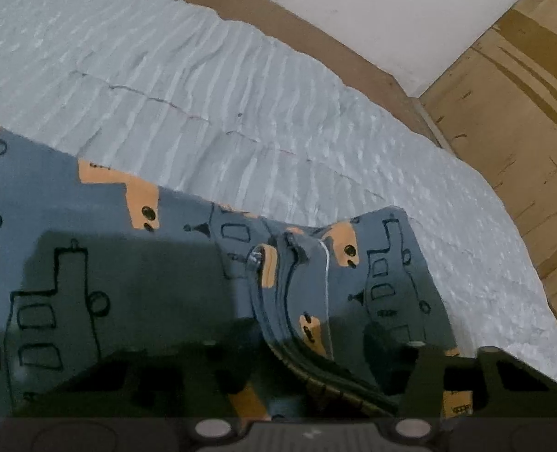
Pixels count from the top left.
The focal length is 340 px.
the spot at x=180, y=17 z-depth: 36.2 centimeters.
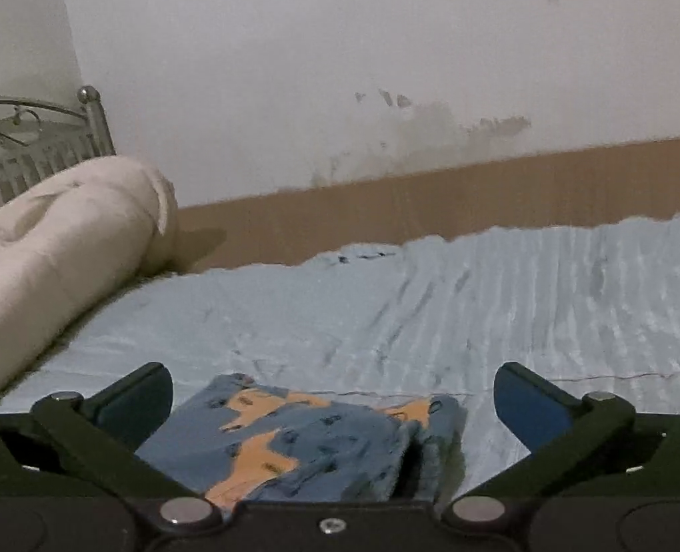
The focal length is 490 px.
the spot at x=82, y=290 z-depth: 72.1 centimeters.
